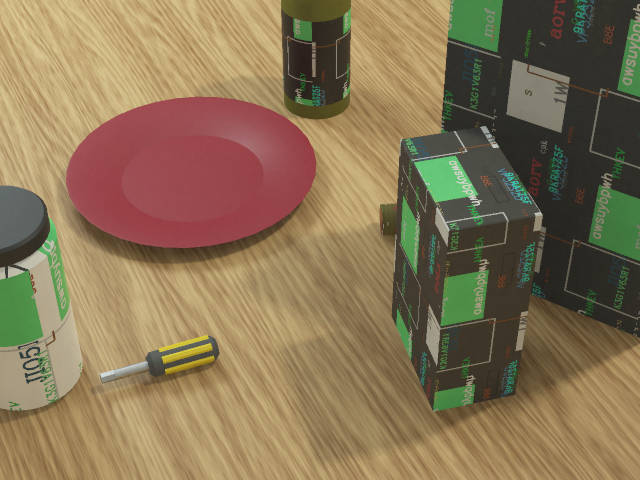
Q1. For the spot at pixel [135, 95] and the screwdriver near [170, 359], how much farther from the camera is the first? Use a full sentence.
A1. Relative to the camera, the spot at pixel [135, 95] is deeper than the screwdriver near [170, 359] by 288 millimetres.

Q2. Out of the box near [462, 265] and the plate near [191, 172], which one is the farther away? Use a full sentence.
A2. Of the box near [462, 265] and the plate near [191, 172], the one sitting further away is the plate.

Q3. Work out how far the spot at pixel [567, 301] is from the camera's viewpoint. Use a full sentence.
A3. The estimated depth of the spot at pixel [567, 301] from the camera is 882 millimetres.

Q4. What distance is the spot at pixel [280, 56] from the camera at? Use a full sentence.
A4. Measured from the camera, the spot at pixel [280, 56] is 1164 millimetres away.

